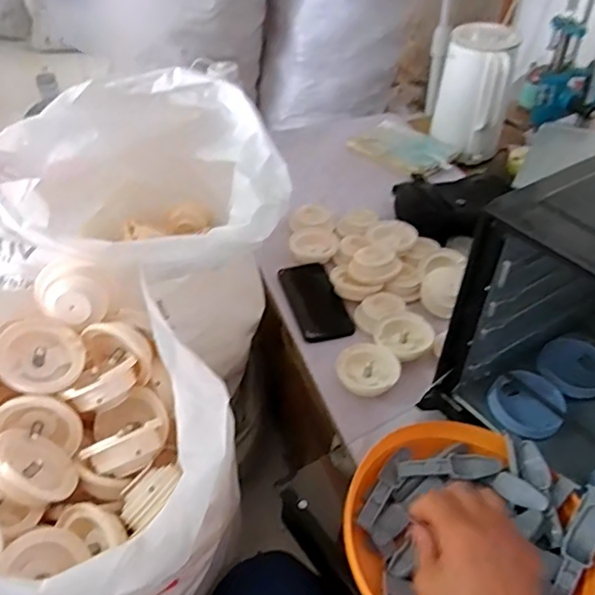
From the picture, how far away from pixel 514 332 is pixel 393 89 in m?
1.499

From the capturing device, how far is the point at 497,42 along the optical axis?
3.844 ft

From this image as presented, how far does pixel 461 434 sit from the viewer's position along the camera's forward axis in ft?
1.928

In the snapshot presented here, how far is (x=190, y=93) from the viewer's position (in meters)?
0.782

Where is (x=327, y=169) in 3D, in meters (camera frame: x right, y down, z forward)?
(0.060, -0.258, 1.181)

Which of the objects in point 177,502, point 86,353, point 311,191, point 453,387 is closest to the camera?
point 177,502

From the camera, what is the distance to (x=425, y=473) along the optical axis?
0.557m

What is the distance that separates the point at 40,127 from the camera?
0.701 m

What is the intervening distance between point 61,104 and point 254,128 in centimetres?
24.6

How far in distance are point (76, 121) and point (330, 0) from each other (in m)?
1.116

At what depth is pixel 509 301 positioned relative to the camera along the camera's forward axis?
24.41 inches

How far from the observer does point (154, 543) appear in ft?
1.367

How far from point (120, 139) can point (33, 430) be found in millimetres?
447

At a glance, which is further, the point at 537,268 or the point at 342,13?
the point at 342,13

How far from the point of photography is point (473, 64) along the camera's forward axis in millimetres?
1125

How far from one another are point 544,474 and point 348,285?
396 mm

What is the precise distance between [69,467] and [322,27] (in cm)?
148.0

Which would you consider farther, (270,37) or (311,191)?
(270,37)

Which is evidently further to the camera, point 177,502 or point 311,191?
point 311,191

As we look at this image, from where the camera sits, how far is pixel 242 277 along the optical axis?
0.754m

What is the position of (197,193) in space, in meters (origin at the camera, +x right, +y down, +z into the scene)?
(-0.160, -0.163, 0.908)

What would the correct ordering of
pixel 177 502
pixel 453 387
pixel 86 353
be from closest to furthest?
pixel 177 502, pixel 86 353, pixel 453 387

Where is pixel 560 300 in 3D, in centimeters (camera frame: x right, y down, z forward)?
(32.0, 0.5, 70.7)
